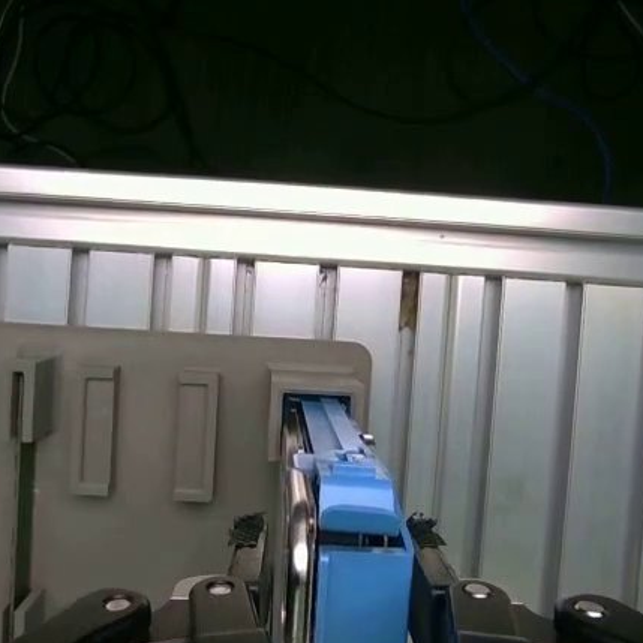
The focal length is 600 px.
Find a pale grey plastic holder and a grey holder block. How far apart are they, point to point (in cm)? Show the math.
Pale grey plastic holder: at (98, 456), depth ≈ 26.9 cm
Grey holder block: at (195, 457), depth ≈ 26.9 cm
Gap across the image ≈ 4.4 cm
Depth gap = 26.9 - 26.9 = 0.0 cm
Total distance = √(gap across the image² + depth gap²) = √(4.4² + 0.0²) = 4.4 cm
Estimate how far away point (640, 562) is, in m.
0.288
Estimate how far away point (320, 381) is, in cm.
25.4
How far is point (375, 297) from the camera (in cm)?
28.5
